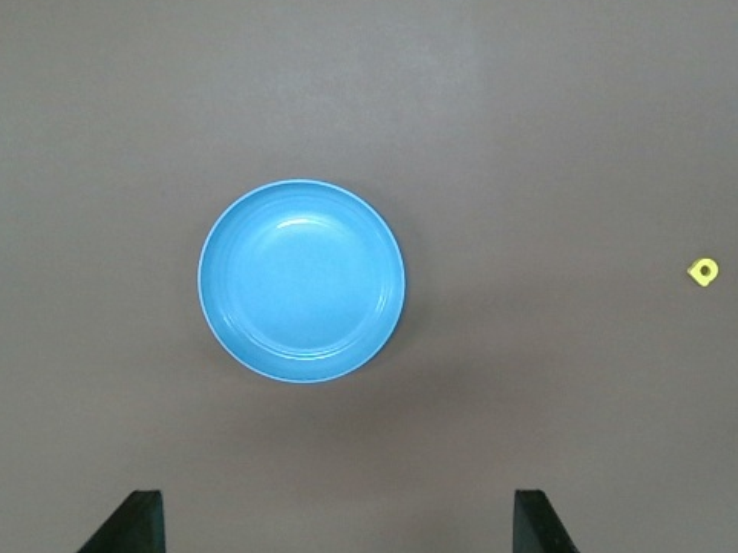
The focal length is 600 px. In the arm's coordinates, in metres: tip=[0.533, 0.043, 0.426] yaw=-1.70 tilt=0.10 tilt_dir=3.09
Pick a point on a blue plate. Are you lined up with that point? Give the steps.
Blue plate: pixel (300, 274)
Spot straight below the gripper: (364, 259)
Gap right in the picture ~ -0.063 m
Gap up in the picture ~ -0.014 m
Picture right, in the arm's axes = (cos(yaw), sin(yaw)) = (cos(-1.70), sin(-1.70)) = (-0.129, -0.992)
Picture up, in the arm's axes = (-sin(yaw), cos(yaw)) = (0.992, -0.129)
Move = gap right * picture right + gap up * picture up = -0.063 * (-0.129, -0.992) + (-0.014) * (0.992, -0.129) = (-0.006, 0.064) m
Goal = tip + move = (0.533, 0.043) + (-0.006, 0.064) = (0.527, 0.107) m
Length of the move = sqrt((-0.006)**2 + 0.064**2) = 0.064 m
Lined up (within 0.02 m)? 0.064 >= 0.02, so no
